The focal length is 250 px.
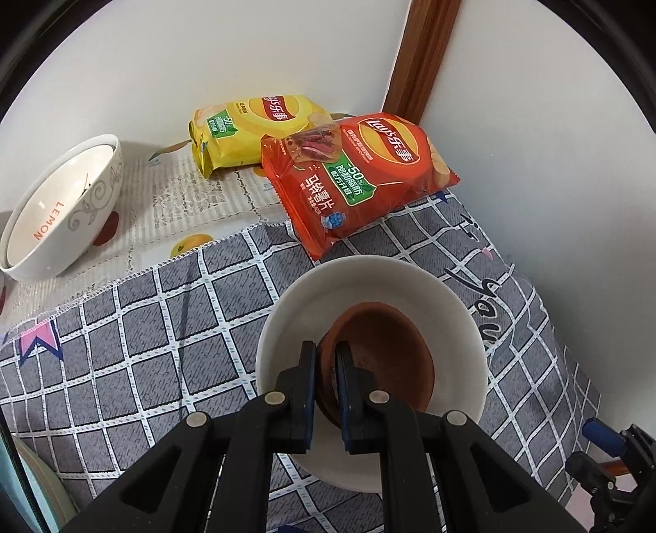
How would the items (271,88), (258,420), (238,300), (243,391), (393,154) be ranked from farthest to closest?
(271,88), (393,154), (238,300), (243,391), (258,420)

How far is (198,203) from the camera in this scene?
0.22m

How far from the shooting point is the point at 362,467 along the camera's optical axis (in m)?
0.10

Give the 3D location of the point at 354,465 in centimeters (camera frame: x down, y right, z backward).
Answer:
(8.4, 1.4, -9.5)

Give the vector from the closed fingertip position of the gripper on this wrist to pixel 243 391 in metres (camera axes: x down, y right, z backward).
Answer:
(0.033, -0.051, -0.015)

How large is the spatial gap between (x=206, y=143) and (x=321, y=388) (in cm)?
23.1

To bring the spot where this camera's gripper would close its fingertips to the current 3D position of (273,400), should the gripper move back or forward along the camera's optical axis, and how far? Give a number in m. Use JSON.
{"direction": "back", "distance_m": 0.054}

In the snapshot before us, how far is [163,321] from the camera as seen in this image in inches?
6.09

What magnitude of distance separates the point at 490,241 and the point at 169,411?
350mm

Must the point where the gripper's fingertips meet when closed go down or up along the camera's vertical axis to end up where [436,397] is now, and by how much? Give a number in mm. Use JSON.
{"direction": "down", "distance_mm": 32}

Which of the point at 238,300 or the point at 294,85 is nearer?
the point at 238,300

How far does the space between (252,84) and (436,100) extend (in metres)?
0.31

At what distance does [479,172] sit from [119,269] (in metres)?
0.50

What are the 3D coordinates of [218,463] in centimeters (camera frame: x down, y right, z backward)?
(5.8, -3.4, -6.2)

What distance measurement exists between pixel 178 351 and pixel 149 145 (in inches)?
11.66

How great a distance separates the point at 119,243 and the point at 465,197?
1.653ft

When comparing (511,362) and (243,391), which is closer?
(243,391)

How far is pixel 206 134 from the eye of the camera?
0.20 meters

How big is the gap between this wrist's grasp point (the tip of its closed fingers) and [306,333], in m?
0.01

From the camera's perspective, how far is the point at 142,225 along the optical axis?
0.20m

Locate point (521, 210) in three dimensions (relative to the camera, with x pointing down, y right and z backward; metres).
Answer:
(-0.115, 0.306, -0.288)

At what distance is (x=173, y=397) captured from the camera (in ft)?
0.44

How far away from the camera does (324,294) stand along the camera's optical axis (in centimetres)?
13.8

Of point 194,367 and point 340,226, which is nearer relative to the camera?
point 194,367

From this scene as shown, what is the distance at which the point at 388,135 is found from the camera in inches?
7.92

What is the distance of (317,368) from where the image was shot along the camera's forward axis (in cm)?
10.2

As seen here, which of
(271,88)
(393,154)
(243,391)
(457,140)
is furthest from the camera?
(457,140)
